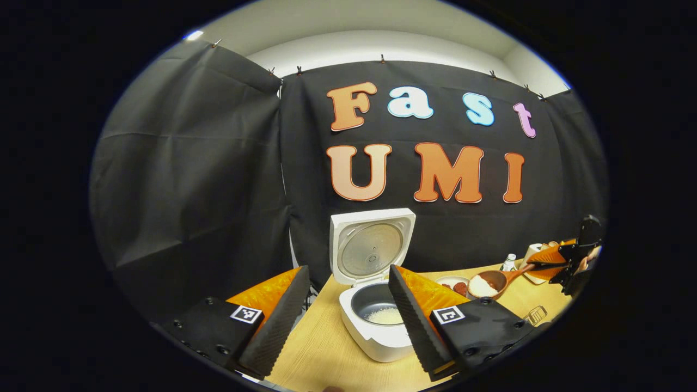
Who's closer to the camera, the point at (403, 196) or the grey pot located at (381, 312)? It's the grey pot located at (381, 312).
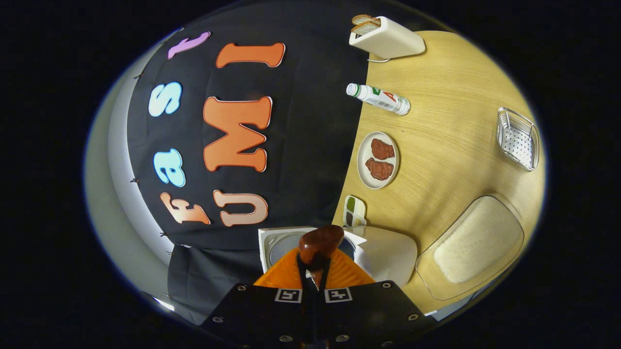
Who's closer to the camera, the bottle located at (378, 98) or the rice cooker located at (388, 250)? It's the rice cooker.
